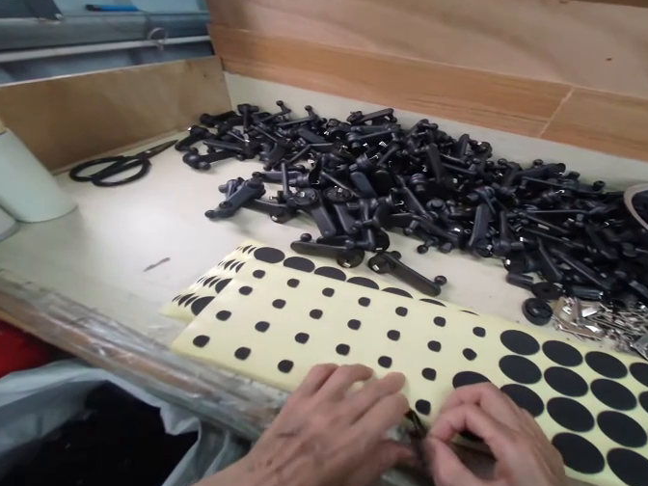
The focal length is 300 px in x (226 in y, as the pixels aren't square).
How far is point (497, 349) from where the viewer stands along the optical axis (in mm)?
306

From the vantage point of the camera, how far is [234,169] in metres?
0.57

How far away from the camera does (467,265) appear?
0.39 metres

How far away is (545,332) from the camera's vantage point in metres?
0.32

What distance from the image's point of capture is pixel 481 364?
0.978ft

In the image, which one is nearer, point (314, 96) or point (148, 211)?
point (148, 211)

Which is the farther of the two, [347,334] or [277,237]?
[277,237]

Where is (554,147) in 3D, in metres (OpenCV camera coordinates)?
(0.412, -0.223, 0.446)

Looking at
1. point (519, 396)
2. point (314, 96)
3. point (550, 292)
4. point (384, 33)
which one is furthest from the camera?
point (314, 96)

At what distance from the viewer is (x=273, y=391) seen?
1.012ft

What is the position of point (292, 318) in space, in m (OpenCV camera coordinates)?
(-0.027, 0.099, 0.343)

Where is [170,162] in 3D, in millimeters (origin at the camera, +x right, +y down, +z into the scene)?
(-268, -197, 570)

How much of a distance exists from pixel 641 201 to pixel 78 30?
1037mm

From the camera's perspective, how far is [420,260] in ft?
1.31

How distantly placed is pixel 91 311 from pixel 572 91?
737 millimetres

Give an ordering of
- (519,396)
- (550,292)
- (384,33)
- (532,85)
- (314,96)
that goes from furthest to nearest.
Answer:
1. (314,96)
2. (384,33)
3. (532,85)
4. (550,292)
5. (519,396)

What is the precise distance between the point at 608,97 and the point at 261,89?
2.184 ft

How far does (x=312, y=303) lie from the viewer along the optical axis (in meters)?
0.35

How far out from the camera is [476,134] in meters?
0.48

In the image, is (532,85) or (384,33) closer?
(532,85)

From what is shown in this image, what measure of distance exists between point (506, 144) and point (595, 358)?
440mm

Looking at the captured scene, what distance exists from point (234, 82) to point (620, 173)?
0.84 m

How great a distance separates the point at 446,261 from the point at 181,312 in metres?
0.31
